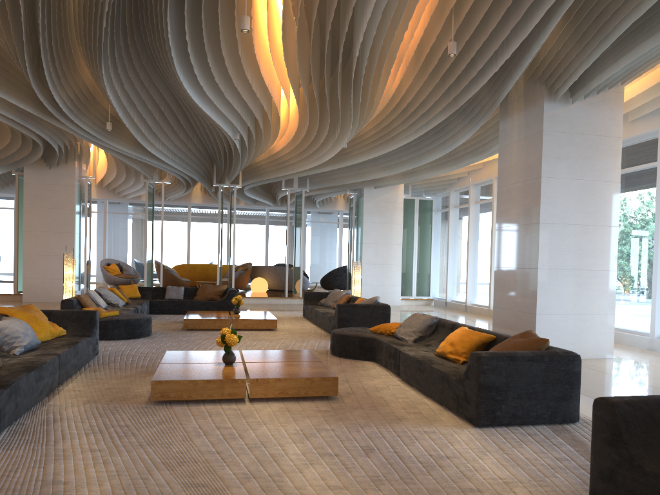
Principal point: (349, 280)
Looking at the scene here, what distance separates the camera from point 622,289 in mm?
10027

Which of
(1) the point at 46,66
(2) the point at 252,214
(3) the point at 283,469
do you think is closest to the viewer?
(3) the point at 283,469

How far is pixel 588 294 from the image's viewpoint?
801 centimetres

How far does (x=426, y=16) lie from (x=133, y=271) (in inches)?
675

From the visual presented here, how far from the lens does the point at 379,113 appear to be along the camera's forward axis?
10674 millimetres

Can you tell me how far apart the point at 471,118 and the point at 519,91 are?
124 cm

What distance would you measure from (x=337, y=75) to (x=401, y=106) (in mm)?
1820

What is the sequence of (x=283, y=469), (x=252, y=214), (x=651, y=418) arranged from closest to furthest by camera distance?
1. (x=651, y=418)
2. (x=283, y=469)
3. (x=252, y=214)

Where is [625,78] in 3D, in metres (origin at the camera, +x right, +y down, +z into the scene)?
(3.59, -2.62, 7.44)

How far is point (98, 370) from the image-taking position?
244 inches

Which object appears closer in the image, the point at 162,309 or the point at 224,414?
the point at 224,414

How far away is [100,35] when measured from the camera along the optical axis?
7.38 metres

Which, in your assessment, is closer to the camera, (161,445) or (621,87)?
(161,445)

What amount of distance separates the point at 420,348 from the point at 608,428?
3.62 m

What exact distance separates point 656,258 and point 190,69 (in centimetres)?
753

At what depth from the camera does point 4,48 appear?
719 cm

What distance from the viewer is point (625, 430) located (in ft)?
9.31

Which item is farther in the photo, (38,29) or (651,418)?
(38,29)

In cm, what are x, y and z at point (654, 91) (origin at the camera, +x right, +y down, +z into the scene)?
(452, -280, 849)

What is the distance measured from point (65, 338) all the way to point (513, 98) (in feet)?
22.7

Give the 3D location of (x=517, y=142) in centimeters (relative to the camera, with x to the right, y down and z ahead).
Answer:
(247, -202, 840)

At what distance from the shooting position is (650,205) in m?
9.42

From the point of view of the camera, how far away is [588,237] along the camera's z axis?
7982 millimetres
